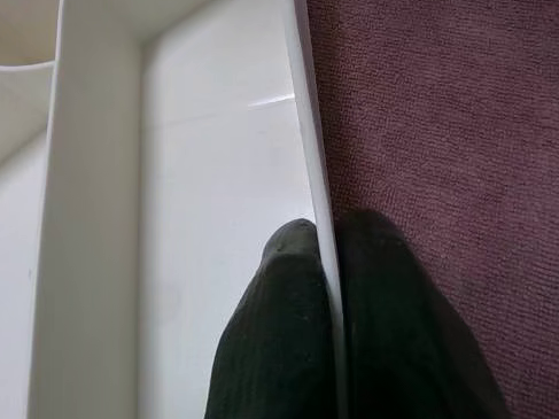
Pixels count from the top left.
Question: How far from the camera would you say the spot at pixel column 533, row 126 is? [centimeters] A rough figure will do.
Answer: approximately 11 cm

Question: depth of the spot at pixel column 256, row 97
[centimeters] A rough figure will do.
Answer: approximately 15 cm

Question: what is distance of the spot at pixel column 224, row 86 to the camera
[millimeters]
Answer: approximately 151 mm

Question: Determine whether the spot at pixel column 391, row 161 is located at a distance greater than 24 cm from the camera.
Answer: no

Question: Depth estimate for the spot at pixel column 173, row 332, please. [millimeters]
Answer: approximately 127 mm

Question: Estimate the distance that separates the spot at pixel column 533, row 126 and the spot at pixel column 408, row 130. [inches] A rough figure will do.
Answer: approximately 1 in

